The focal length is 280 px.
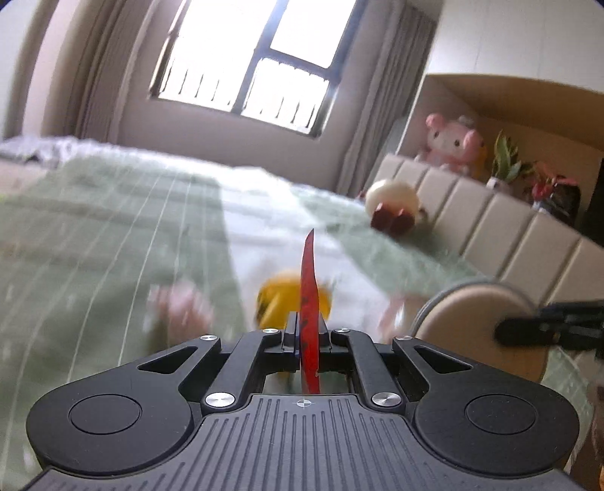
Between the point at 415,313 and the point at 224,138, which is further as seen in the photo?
the point at 224,138

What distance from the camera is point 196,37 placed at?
1597 millimetres

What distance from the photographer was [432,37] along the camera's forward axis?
1.862m

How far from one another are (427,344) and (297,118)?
233.0 cm

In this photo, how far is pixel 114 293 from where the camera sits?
0.964ft

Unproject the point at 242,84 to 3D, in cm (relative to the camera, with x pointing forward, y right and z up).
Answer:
(188.1, -47.5, 127.9)

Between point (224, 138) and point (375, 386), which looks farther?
point (224, 138)

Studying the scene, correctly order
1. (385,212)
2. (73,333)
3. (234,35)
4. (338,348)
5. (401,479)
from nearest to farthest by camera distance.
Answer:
(401,479) → (338,348) → (73,333) → (385,212) → (234,35)

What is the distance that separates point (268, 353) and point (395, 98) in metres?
2.419

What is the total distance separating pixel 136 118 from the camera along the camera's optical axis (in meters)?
1.665

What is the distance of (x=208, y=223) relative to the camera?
2.031ft

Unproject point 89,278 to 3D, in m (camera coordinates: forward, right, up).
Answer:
(0.296, -0.286, -0.038)

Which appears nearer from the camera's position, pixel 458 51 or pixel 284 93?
pixel 458 51

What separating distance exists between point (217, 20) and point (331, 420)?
97.13 inches

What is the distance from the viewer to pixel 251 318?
14.50 inches

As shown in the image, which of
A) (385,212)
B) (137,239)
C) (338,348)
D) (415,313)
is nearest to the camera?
(338,348)

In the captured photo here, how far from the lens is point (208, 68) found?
5.741ft

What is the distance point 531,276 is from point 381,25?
235.5 cm

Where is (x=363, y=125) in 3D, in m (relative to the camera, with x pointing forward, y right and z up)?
(2.100, 0.483, 1.000)

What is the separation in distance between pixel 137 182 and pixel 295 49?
6.230 feet

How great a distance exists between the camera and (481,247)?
852 mm

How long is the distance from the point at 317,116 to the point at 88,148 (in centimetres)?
179.1

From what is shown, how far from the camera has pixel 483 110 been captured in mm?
1345
